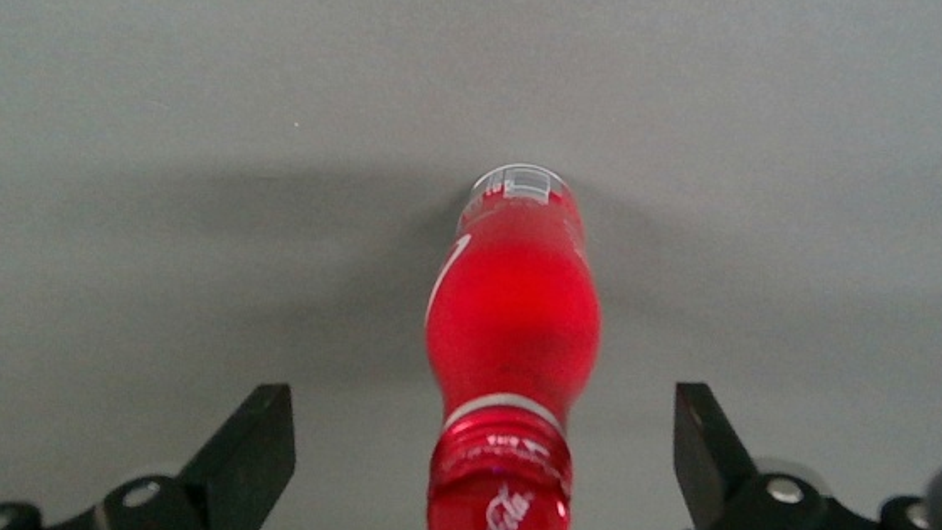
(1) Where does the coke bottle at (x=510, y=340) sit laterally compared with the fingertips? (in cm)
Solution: Right 0.8 cm
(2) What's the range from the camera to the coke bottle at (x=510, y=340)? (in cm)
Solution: 15.0 cm
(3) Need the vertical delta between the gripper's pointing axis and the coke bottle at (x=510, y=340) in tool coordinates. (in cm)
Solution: Up 1.5 cm
